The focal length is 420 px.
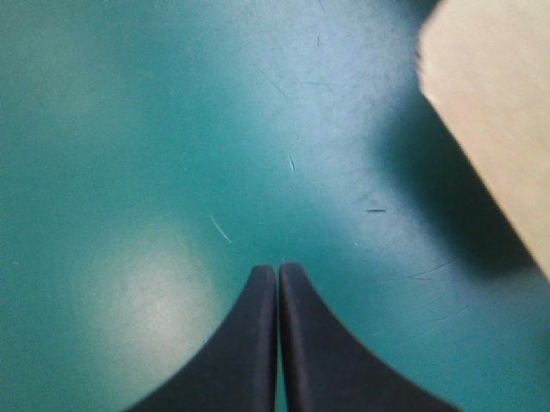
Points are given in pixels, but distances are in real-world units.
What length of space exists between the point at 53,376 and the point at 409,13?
290 millimetres

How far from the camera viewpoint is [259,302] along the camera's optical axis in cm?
9.4

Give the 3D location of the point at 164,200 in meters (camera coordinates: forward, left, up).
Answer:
(0.247, 0.062, -0.009)

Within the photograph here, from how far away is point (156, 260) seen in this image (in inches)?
9.66

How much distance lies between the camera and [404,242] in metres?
0.231

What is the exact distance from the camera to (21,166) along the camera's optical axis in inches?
10.21

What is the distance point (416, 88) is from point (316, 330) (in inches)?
7.41

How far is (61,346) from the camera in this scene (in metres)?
0.248

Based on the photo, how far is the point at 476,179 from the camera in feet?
0.751

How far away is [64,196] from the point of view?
255 millimetres

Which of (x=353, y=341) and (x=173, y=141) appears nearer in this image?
(x=353, y=341)

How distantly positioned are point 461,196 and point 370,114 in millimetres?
66

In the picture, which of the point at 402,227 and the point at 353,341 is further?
the point at 402,227

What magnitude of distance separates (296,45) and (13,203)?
0.635 ft

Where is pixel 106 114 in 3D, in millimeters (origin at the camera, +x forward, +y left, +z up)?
(255, 98, 42)

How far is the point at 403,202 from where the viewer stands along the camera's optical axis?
232 millimetres

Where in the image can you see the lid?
[499, 111]
